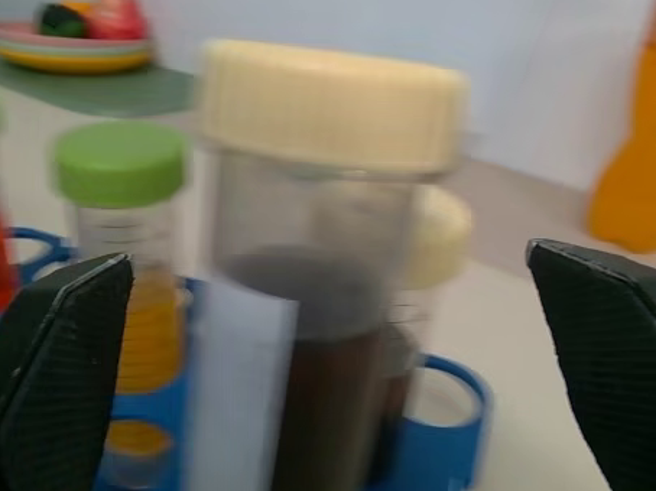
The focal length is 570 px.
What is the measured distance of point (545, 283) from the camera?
3.82 inches

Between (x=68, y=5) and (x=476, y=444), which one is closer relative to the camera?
(x=476, y=444)

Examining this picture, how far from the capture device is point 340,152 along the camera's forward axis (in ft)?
0.246

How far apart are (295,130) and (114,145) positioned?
86 millimetres

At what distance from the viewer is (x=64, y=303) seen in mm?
70

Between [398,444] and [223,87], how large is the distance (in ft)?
0.349

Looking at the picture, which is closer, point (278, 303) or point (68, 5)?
point (278, 303)

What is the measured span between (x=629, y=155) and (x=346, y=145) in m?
0.383

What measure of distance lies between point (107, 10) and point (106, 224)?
651 millimetres

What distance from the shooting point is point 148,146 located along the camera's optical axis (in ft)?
0.467

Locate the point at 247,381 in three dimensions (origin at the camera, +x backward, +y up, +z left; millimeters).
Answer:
(-87, -21, 12)

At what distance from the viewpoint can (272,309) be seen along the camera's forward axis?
8.2 cm

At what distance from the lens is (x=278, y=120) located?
0.074m

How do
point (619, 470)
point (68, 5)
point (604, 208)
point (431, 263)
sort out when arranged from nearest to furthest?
point (619, 470) < point (431, 263) < point (604, 208) < point (68, 5)

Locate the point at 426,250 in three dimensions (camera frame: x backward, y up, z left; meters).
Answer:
(-0.111, -0.001, -0.019)

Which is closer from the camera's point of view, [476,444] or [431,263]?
[431,263]

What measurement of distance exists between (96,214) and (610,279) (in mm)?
110

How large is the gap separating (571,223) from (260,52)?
412 millimetres

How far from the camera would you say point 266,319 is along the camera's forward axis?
84 millimetres

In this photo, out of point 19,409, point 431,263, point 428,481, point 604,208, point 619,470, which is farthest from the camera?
point 604,208

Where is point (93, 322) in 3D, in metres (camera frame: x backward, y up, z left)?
(-0.077, -0.011, 0.033)

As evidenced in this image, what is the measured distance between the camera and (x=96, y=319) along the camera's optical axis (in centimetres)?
7.8

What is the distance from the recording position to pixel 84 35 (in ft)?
2.221
